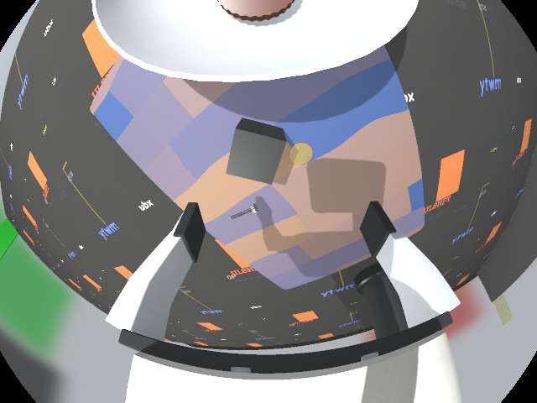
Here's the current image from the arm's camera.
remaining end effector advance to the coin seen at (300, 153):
81mm
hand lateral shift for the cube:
18mm to the left
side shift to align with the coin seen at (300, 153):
20mm to the right
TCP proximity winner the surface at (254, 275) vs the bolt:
The bolt
